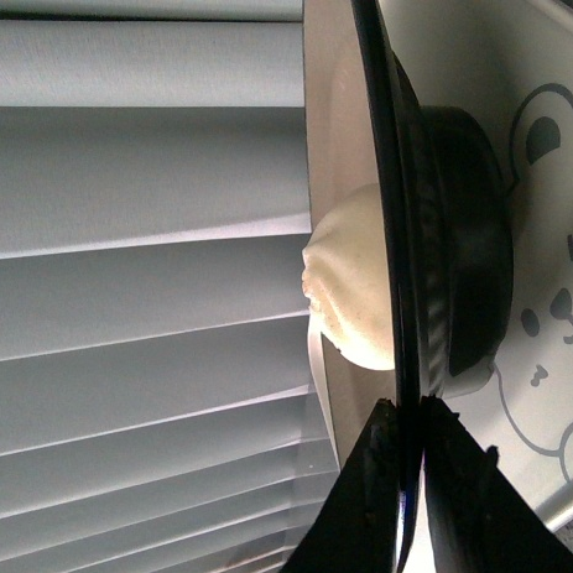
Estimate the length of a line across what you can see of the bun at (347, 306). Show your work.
Real size: about 5.3 cm
Edges: (338, 205), (352, 361)
Size in the image = sqrt((352 - 338)^2 + (361 - 205)^2) = 157 px
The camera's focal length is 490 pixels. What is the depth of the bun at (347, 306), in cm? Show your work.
Depth = focal length * real size / size in the image = 490 * 5.3 / 157 = 16.5 cm
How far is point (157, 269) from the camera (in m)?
0.42
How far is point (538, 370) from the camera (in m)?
0.17
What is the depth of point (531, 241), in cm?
16.3
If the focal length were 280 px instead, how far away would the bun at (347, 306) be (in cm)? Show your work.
Depth = focal length * real size / size in the image = 280 * 5.3 / 157 = 9.5 cm
